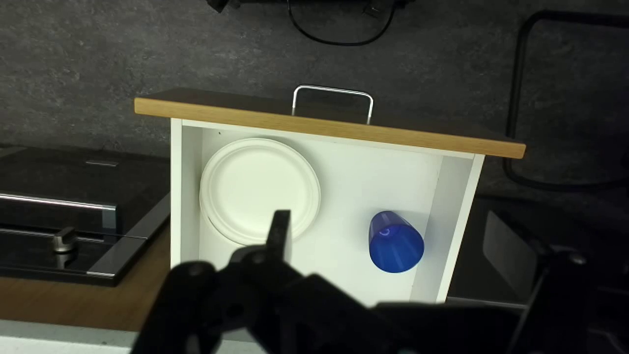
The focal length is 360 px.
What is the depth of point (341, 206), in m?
0.571
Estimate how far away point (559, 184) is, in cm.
128.4
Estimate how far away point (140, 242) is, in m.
0.693
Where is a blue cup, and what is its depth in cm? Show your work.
Position in the image: (396, 246)
Endpoints: (373, 264), (410, 224)
Span in the image = sqrt((410 - 373)^2 + (264 - 224)^2) = 54 px
Physical span: about 7.7 cm
Depth = focal length * physical span / span in the image = 360 * 7.7 / 54 = 51.3 cm
